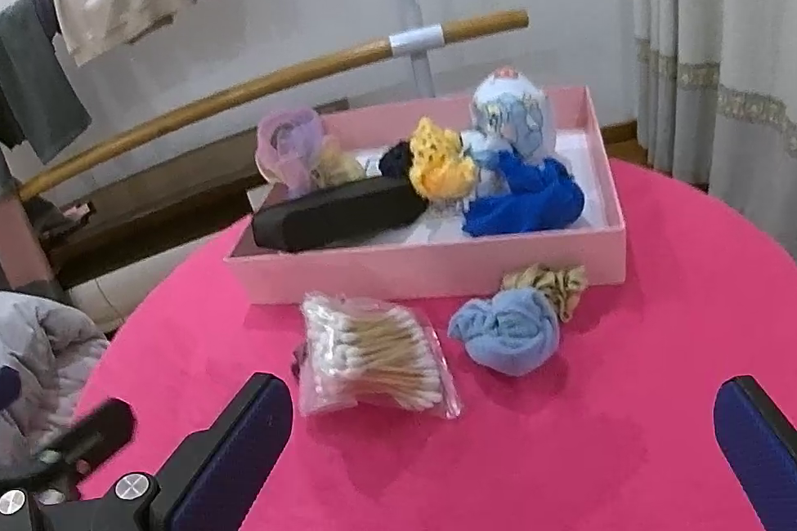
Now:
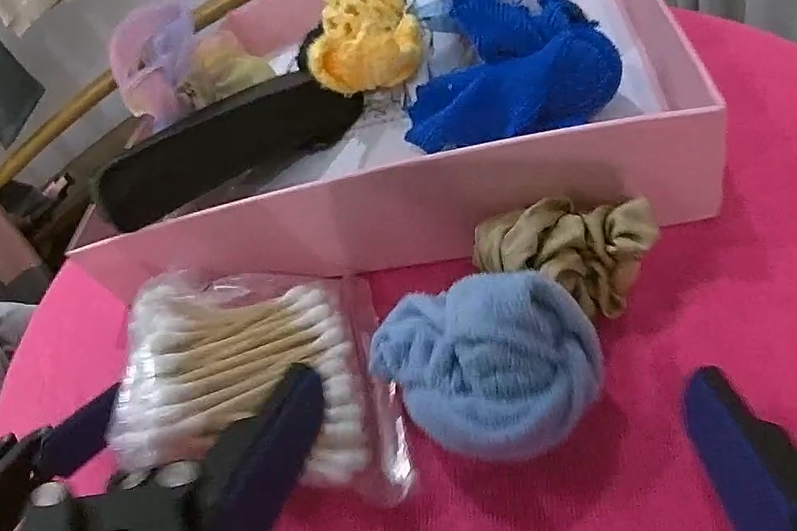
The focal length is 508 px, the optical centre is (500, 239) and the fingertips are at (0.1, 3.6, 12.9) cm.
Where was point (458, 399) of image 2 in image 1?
[497, 338]
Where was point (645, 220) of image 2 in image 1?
[583, 276]
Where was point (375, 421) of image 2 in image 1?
[444, 377]
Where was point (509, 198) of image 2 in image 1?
[520, 263]
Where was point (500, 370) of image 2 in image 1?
[517, 325]
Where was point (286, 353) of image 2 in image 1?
[399, 341]
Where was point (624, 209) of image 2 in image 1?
[574, 271]
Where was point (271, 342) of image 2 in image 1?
[392, 334]
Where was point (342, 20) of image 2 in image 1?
[428, 153]
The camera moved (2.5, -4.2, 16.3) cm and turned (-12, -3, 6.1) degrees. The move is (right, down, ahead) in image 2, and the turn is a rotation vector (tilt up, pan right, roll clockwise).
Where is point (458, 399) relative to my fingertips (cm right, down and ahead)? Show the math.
In image 1: (497, 338)
Lens distortion: small
Without the rotation = (497, 338) rotated by (12, 3, -6.1) degrees = (528, 229)
Parallax in y = 229 - 399 = -170 px
Pixels from centre = 229 - 239 = -10 px
Depth = (focal length * move down - pixels from centre * move ahead) / parallax = (508 * (-4.2) - (-10) * 16.3) / (-170) = (-2133.6 - (-163)) / (-170) = -1970.6 / (-170) = 11.6 cm
Right of the camera: about -1.0 cm
Down from the camera: about 3.8 cm
Offset = (right, down, depth) - fingertips = (-1.0, 3.8, 11.6) - (0.1, 3.6, 12.9) = (-1.1, 0.2, -1.3) cm
Between the fingers? yes
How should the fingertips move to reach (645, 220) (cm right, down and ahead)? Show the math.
In image 1: (583, 276)
Lens distortion: small
Without the rotation = (583, 276) rotated by (12, 3, -6.1) degrees = (609, 158)
Parallax in y = 158 - 220 = -62 px
Pixels from centre = 158 - 239 = -81 px
Depth = (focal length * move down - pixels from centre * move ahead) / parallax = (508 * (-4.2) - (-81) * 16.3) / (-62) = (-2133.6 - (-1320.3)) / (-62) = -813.3 / (-62) = 13.1 cm
Right of the camera: about 3.9 cm
Down from the camera: about -0.5 cm
Offset = (right, down, depth) - fingertips = (3.9, -0.5, 13.1) - (0.1, 3.6, 12.9) = (3.8, -4.1, 0.2) cm
Between the fingers? no
